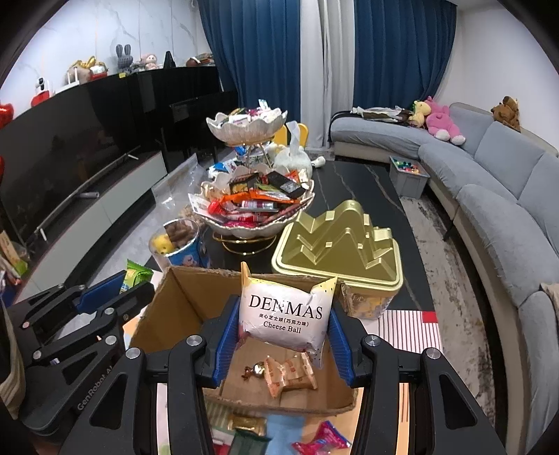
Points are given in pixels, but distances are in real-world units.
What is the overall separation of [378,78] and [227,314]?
2637mm

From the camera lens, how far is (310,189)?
483 millimetres

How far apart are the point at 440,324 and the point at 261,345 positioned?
2.641 feet

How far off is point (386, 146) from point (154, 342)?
71.05 inches

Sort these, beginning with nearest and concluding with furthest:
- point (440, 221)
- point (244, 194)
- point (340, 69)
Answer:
point (244, 194) < point (440, 221) < point (340, 69)

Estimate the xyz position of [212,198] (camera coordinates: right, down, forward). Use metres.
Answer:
(-0.157, -0.094, 0.458)

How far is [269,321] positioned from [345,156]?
1.828 metres

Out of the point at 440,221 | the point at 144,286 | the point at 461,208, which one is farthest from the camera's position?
the point at 440,221

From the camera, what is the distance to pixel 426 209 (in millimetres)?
1286

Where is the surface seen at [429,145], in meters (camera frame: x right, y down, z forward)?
(1.111, -0.721, 1.241)

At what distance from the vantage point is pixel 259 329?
0.093 metres

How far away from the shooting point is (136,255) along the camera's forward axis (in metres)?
1.086

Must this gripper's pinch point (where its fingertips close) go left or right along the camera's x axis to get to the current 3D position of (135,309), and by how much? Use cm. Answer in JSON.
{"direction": "left", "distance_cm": 10.1}

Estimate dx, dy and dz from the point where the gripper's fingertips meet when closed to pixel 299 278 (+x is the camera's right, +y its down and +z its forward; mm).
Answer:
(18, 6, 115)

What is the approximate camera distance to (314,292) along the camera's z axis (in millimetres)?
98

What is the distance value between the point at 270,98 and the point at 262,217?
2191 mm

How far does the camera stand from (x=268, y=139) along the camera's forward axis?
0.454m

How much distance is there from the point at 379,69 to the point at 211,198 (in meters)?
2.425

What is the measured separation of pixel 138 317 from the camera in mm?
354

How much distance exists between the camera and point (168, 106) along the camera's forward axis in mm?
1155

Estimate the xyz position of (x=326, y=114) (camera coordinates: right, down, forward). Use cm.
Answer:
(48.2, -137.7, 203.9)

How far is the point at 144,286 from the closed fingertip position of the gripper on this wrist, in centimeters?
10.1

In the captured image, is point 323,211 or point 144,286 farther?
point 323,211

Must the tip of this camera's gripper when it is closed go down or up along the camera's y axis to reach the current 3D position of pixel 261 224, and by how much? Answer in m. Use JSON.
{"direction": "up", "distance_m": 0.069}

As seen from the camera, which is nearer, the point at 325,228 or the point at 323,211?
the point at 325,228

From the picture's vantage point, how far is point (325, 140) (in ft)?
7.323

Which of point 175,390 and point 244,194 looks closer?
point 175,390
